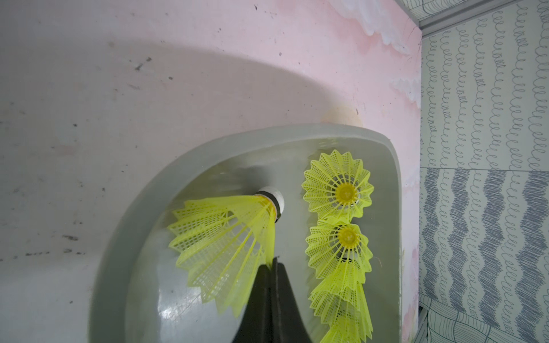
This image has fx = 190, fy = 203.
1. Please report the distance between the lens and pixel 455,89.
It's 46.9 cm away.
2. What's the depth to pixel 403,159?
Its depth is about 39.6 cm.
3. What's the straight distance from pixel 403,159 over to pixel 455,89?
Close to 25.1 cm.
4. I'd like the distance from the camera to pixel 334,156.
Somewhere near 19.0 cm.
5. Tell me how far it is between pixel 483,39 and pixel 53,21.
Around 69.6 cm.
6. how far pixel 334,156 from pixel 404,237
Close to 35.5 cm.
